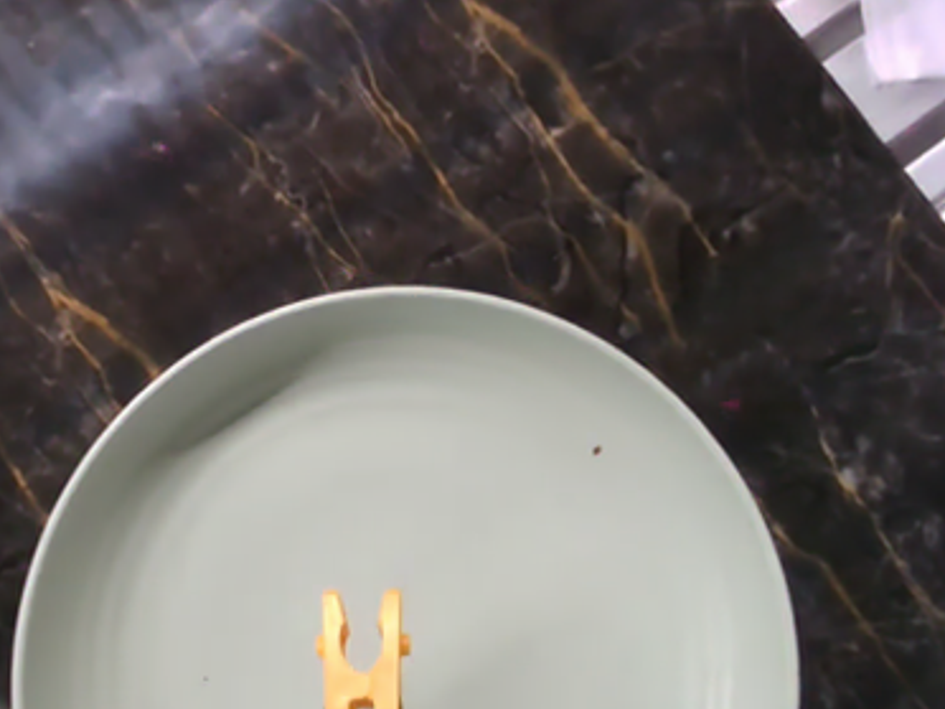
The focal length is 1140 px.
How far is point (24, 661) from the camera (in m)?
0.284
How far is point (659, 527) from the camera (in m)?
0.315
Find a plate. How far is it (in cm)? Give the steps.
Pixel: (405, 440)
Endpoints: (35, 563), (772, 545)
Size in pixels = sqrt((772 - 35)^2 + (563 - 545)^2) = 737 px
True size: about 18.7 cm
Depth = focal length * true size / size in pixels = 1140 * 18.7 / 737 = 28.9 cm
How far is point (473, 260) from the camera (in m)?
0.330
